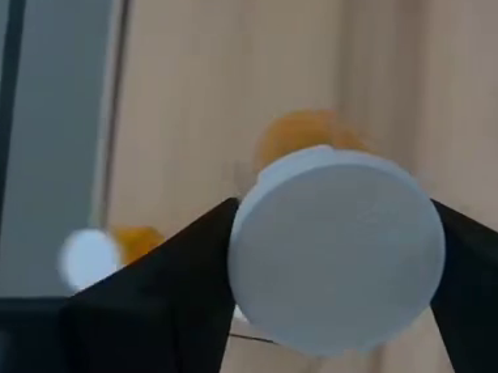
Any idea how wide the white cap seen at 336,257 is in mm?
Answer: 42 millimetres
